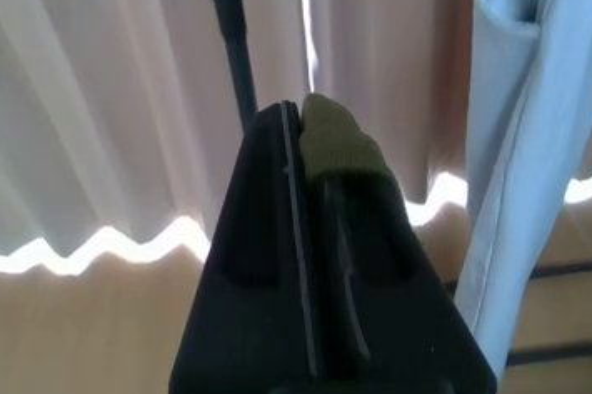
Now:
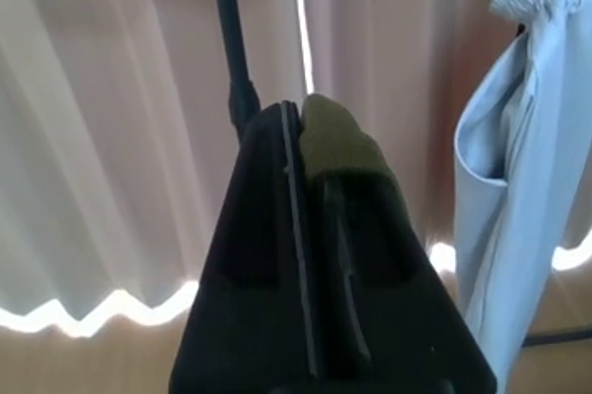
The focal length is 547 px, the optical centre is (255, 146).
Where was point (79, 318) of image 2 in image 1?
[65, 255]
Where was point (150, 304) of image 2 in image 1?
[139, 240]
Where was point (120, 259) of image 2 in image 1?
[107, 197]
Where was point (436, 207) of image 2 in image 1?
[441, 137]
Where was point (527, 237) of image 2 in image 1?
[562, 104]
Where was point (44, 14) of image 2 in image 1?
out of view
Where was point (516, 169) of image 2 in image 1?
[552, 11]
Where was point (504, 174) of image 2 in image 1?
[535, 24]
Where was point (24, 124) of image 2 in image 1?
out of view
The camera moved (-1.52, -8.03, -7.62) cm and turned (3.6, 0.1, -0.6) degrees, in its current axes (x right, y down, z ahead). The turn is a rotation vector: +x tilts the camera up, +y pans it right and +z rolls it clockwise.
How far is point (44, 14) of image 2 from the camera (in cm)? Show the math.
Same point in image 1: out of view, so can't triangulate
Estimated depth ≈ 77.3 cm
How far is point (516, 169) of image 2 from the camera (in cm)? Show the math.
Same point in image 1: (552, 11)
Lens distortion: small
With the camera's turn undone = (552, 11) rotated by (-3.6, -0.1, 0.6) degrees = (548, 50)
Disparity in y = 50 − 169 = -119 px
Pixels from centre = 50 − 146 = -96 px
Depth = (focal length × move down − pixels from centre × move ahead) ÷ disparity = (547 × (-8.03) − (-96) × (-7.62)) ÷ (-119) = (-4392.41 − 731.52) ÷ (-119) = -5123.93 ÷ (-119) = 43.1 cm
